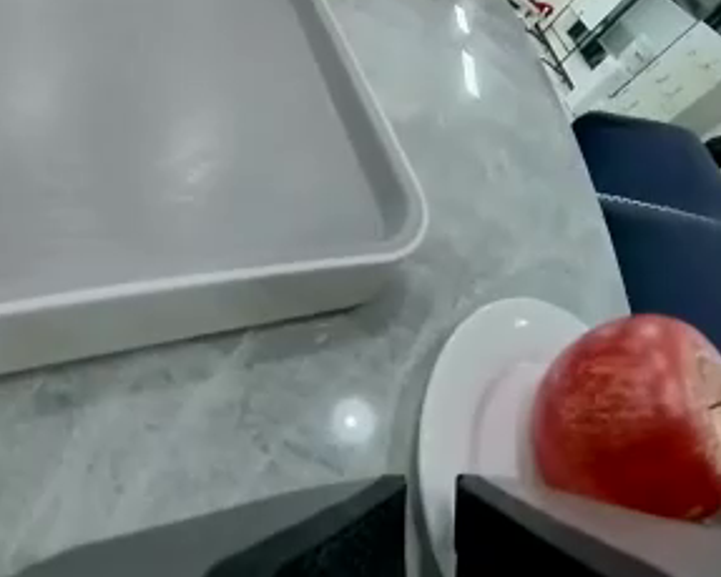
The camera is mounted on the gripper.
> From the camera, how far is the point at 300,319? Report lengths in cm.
roughly 12.4cm
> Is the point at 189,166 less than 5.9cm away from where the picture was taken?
no
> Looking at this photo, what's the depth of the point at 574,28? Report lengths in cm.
roughly 410.4cm
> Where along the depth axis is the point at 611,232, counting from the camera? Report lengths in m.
roughly 0.326m
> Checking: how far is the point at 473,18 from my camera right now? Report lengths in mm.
roughly 401mm
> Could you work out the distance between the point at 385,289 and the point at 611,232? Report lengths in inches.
roughly 12.1in
